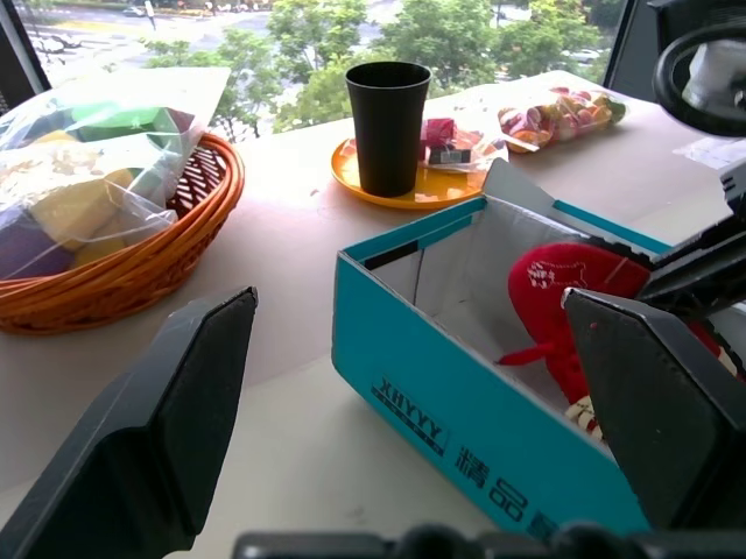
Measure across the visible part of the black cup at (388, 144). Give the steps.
Actual size: about 13.3 cm
Edges: (388, 62), (388, 196)
Size in the image = 196 - 62 = 134 px
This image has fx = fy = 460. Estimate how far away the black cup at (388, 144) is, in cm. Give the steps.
Distance from the camera = focal length * actual size / size in the image = 460 * 13.3 / 134 = 45.7 cm
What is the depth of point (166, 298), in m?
0.36
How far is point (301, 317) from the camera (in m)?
0.34
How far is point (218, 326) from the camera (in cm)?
8.1
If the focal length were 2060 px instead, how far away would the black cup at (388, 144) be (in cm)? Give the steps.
Distance from the camera = focal length * actual size / size in the image = 2060 * 13.3 / 134 = 204.5 cm
